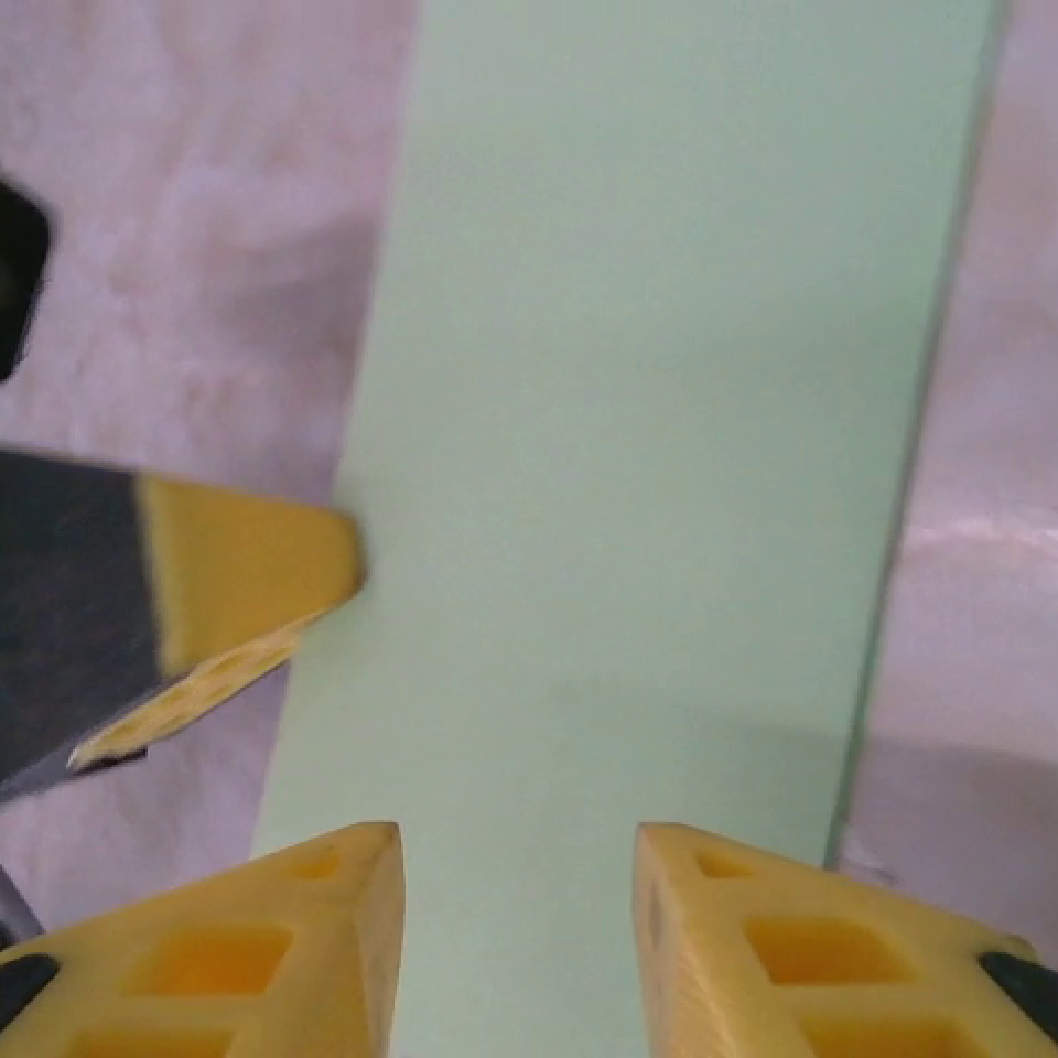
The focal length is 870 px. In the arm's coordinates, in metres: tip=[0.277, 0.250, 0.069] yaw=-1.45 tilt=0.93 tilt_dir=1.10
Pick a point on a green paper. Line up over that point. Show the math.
Green paper: at (638, 406)
Spot straight below the gripper: (817, 765)
Offset right in the picture ~ -0.035 m
Offset up in the picture ~ 0.061 m
Picture right, in the arm's axes = (cos(yaw), sin(yaw)) = (cos(-1.45), sin(-1.45)) = (0.121, -0.993)
Picture up, in the arm's axes = (-sin(yaw), cos(yaw)) = (0.993, 0.121)
Move = offset right * picture right + offset up * picture up = -0.035 * (0.121, -0.993) + 0.061 * (0.993, 0.121) = (0.056, 0.042) m
Target = tip + move = (0.277, 0.250) + (0.056, 0.042) = (0.333, 0.292) m
Length of the move = sqrt(0.056**2 + 0.042**2) = 0.070 m
Lined up already (within 0.02 m)? 0.070 >= 0.02, so no
